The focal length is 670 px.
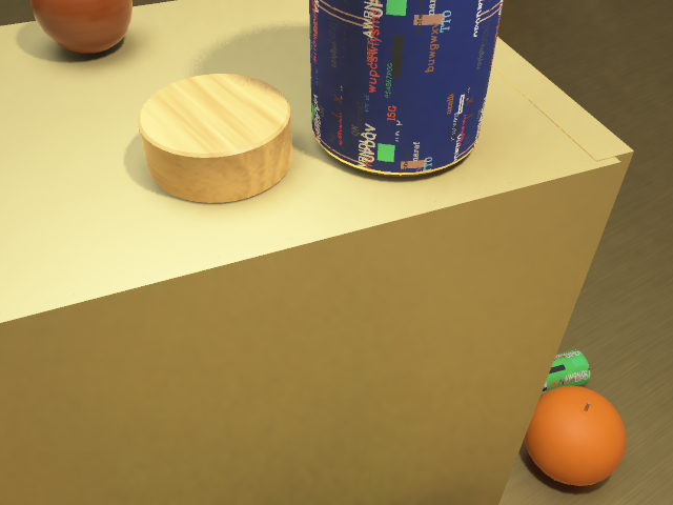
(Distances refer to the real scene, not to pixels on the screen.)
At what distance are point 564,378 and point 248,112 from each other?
48.3 cm

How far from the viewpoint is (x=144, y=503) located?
29.1 cm

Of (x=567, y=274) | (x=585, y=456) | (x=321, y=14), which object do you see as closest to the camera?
(x=321, y=14)

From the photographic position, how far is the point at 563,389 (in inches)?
22.25

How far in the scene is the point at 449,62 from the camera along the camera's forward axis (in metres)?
0.215

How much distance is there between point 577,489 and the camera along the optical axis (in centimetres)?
57.3

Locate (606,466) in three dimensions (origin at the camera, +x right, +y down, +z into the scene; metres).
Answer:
(0.215, 0.170, 0.533)

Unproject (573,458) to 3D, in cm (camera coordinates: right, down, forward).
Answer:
(18.8, 16.3, 53.1)

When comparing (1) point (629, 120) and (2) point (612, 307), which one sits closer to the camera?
(2) point (612, 307)

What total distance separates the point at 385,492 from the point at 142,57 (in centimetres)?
26.2

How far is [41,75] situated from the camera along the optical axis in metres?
0.299

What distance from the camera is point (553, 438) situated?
0.538m

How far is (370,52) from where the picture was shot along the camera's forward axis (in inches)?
8.36

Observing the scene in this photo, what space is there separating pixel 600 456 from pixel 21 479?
0.435 m

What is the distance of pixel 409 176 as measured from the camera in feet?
0.814

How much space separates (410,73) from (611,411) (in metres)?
0.431

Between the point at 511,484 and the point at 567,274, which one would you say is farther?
the point at 511,484
